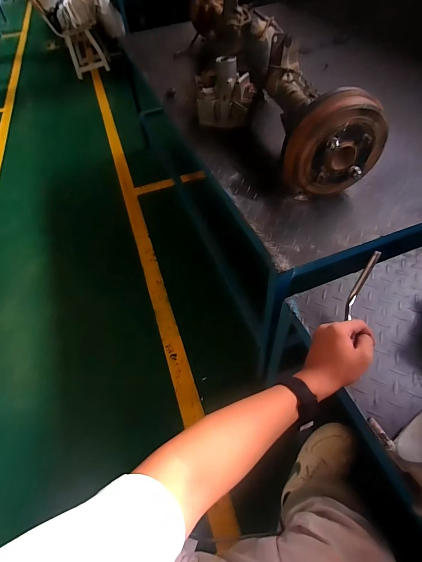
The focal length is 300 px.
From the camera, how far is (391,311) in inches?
22.51

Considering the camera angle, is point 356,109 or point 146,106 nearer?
point 356,109

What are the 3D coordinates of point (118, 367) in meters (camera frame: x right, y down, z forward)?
(-0.463, 0.434, 1.531)

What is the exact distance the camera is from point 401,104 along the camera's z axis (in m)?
1.17

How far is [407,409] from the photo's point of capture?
0.47m

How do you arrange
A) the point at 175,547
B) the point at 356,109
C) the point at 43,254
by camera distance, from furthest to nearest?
the point at 43,254 → the point at 356,109 → the point at 175,547

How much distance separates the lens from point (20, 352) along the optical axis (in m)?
1.35

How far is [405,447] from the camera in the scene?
0.40 meters

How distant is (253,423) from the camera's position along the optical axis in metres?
0.41

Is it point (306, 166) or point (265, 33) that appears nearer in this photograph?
point (306, 166)

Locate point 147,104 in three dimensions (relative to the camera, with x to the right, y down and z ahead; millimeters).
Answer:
(-390, -1085, 1867)

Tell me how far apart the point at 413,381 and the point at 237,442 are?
31.8cm

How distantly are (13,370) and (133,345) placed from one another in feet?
1.75

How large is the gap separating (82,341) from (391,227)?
1382 millimetres

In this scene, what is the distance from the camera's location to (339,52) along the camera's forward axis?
123.1cm

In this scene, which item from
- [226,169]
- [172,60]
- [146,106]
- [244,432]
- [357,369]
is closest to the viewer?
[244,432]

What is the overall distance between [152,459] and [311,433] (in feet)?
1.93

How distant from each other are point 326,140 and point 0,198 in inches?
76.70

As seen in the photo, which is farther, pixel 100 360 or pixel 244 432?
pixel 100 360

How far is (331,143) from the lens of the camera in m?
0.64

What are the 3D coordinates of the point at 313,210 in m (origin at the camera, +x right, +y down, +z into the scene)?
(0.255, -0.176, 0.756)

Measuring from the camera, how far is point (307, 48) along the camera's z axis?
1312 mm

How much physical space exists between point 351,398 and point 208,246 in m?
0.92
